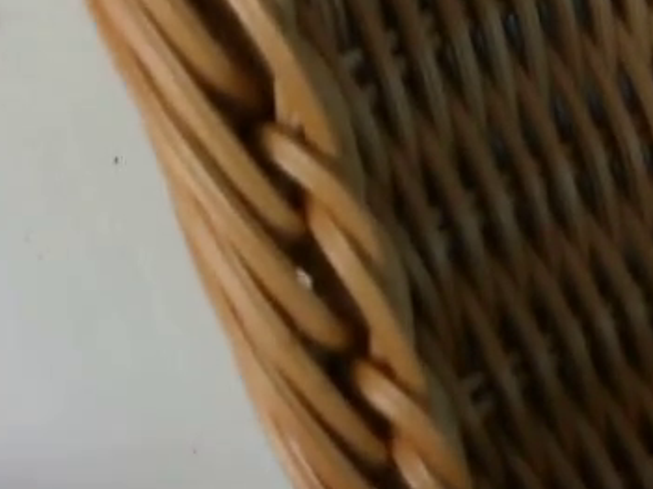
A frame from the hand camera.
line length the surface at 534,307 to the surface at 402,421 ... 6.9 cm
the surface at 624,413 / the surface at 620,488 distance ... 1.2 cm
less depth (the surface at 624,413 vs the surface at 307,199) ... The surface at 307,199
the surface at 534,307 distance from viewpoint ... 17.6 cm
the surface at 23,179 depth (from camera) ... 16.7 cm
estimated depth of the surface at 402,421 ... 11.2 cm
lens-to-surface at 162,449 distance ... 17.0 cm
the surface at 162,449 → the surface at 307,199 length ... 7.3 cm
